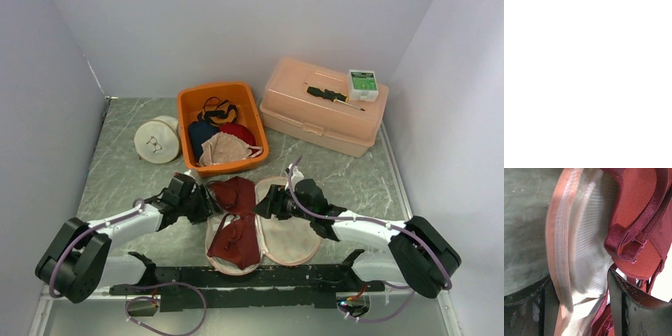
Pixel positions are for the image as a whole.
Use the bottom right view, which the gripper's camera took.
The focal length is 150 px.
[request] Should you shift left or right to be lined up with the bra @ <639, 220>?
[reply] Right
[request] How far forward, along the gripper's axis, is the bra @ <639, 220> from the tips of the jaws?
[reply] 24 mm
